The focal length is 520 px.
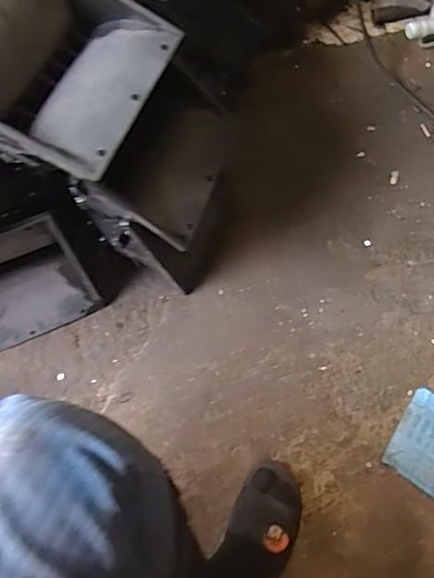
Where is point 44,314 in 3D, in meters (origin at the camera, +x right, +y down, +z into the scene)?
(-0.286, 0.039, 0.922)

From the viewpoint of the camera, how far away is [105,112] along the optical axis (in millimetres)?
625

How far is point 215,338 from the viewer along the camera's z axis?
901 millimetres

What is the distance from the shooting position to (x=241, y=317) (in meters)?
0.910

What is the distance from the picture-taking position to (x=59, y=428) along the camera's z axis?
452 mm

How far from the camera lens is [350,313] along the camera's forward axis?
0.897 metres

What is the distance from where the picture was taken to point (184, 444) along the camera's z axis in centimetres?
84.1

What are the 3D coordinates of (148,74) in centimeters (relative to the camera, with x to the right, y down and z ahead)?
(-8.3, -26.2, 63.1)

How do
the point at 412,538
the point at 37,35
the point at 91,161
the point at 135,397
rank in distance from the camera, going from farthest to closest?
the point at 135,397, the point at 412,538, the point at 37,35, the point at 91,161

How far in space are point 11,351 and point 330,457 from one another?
1.806ft

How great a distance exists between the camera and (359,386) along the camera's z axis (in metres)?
0.850

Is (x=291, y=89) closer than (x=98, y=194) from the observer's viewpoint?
No

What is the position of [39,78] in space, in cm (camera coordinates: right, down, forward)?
(-22.3, -26.8, 67.1)

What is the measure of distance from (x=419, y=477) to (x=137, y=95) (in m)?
0.673

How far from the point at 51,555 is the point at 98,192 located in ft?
1.435

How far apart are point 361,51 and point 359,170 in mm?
333

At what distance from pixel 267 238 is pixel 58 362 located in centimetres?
41.3

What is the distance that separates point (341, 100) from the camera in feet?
3.500

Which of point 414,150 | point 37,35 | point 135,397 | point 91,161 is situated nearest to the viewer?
point 91,161

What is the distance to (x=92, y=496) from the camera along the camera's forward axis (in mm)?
432

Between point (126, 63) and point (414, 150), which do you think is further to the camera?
point (414, 150)

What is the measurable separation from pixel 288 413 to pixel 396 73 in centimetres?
76.4

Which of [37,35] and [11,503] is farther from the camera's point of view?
[37,35]
